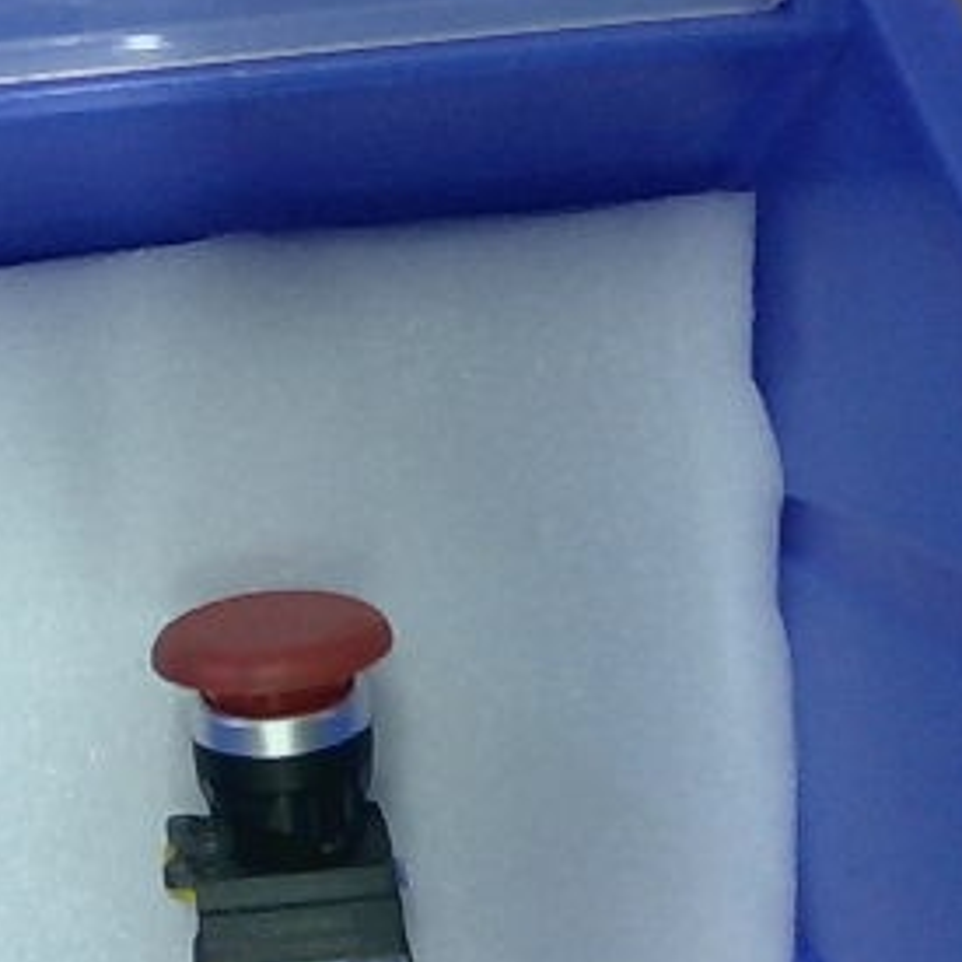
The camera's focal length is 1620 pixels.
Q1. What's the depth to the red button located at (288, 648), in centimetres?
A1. 24.8

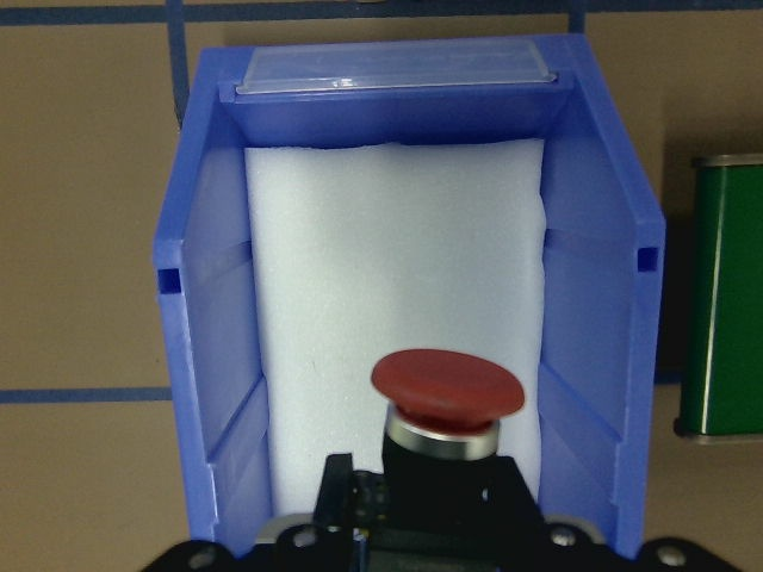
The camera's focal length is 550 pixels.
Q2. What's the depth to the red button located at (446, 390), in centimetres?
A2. 13.7

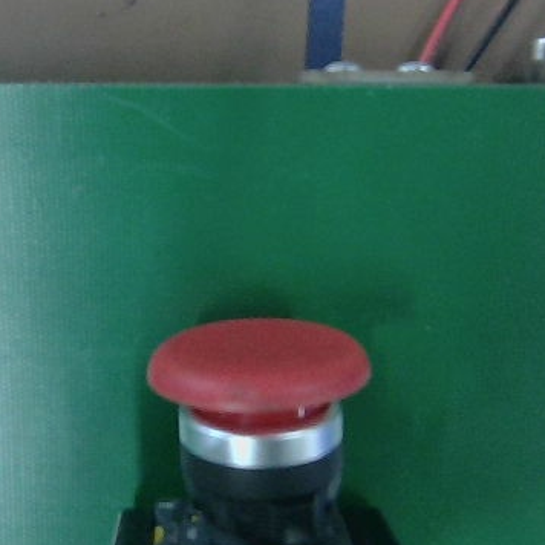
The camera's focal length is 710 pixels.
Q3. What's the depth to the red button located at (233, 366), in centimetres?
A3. 12.8

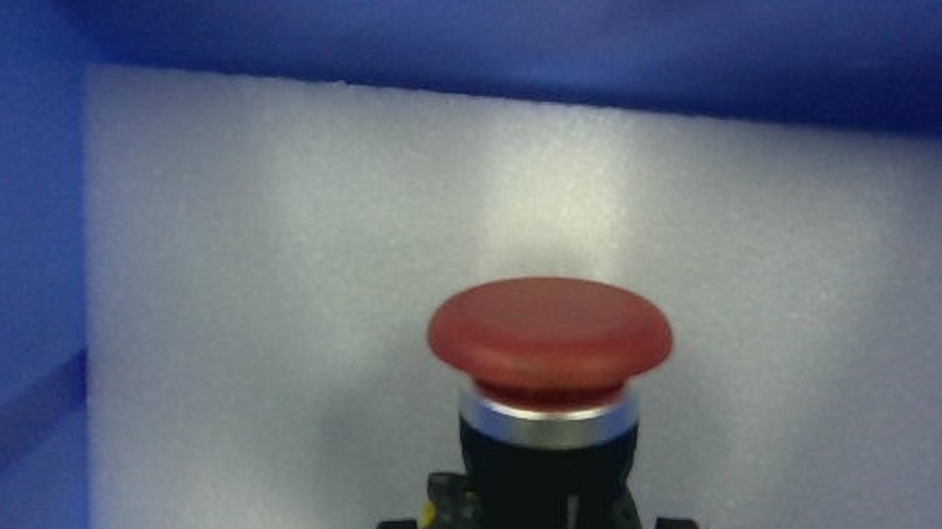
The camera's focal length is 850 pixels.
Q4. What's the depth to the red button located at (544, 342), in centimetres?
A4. 12.3

